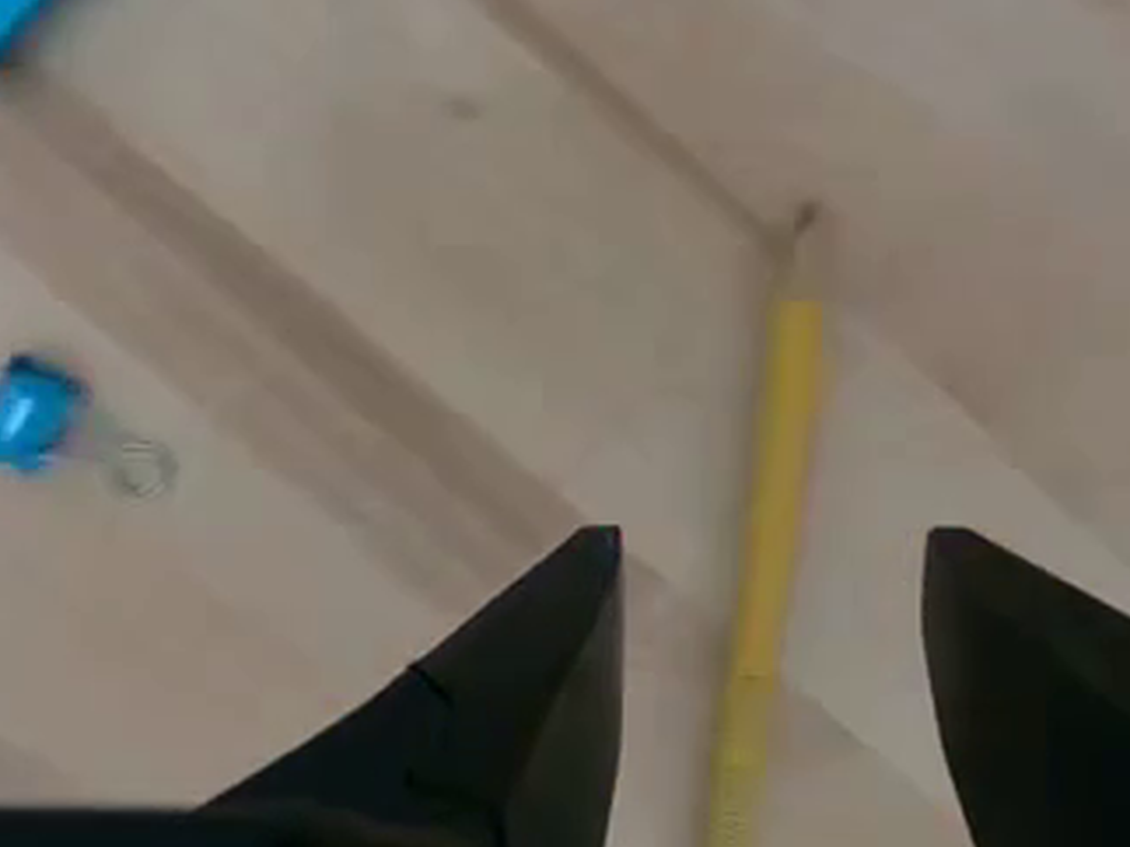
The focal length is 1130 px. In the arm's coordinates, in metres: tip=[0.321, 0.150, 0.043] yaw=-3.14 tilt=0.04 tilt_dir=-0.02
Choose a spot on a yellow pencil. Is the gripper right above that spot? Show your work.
Yellow pencil: at (757, 554)
Spot straight below the gripper: (749, 384)
Error right in the picture ≈ 0.002 m
Error up in the picture ≈ -0.025 m
Picture right, in the arm's axes = (cos(yaw), sin(yaw)) = (cos(-3.14), sin(-3.14)) = (-1.000, -0.002)
Picture up, in the arm's axes = (-sin(yaw), cos(yaw)) = (0.002, -1.000)
Move = error right × picture right + error up × picture up = 0.002 × (-1.000, -0.002) + (-0.025) × (0.002, -1.000) = (-0.002, 0.025) m
New position = tip + move = (0.321, 0.150) + (-0.002, 0.025) = (0.319, 0.175) m
Length of the move = √((-0.002)² + 0.025²) = 0.025 m
Lined up (within 0.02 m)? 0.025 ≥ 0.02, so no
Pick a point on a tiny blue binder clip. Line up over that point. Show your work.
Tiny blue binder clip: at (36, 414)
Spot straight below the gripper: (749, 384)
Error right in the picture ≈ -0.099 m
Error up in the picture ≈ -0.004 m
Picture right, in the arm's axes = (cos(yaw), sin(yaw)) = (cos(-3.14), sin(-3.14)) = (-1.000, -0.002)
Picture up, in the arm's axes = (-sin(yaw), cos(yaw)) = (0.002, -1.000)
Move = error right × picture right + error up × picture up = -0.099 × (-1.000, -0.002) + (-0.004) × (0.002, -1.000) = (0.099, 0.004) m
New position = tip + move = (0.321, 0.150) + (0.099, 0.004) = (0.420, 0.154) m
Length of the move = √(0.099² + 0.004²) = 0.099 m
Already lined up (within 0.02 m)? 0.099 ≥ 0.02, so no
